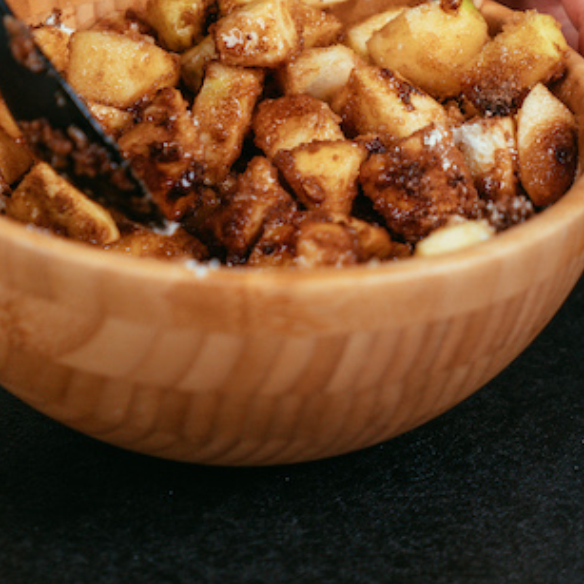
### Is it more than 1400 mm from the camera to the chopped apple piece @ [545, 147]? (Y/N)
N.

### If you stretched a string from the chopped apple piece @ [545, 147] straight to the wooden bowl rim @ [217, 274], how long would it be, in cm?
~17.1 cm.

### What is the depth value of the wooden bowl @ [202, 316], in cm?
~43.3 cm.

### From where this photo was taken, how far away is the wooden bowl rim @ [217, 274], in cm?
~43.0 cm.

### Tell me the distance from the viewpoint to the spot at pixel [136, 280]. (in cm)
~43.0 cm.

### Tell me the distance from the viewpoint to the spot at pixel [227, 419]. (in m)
~0.460 m.

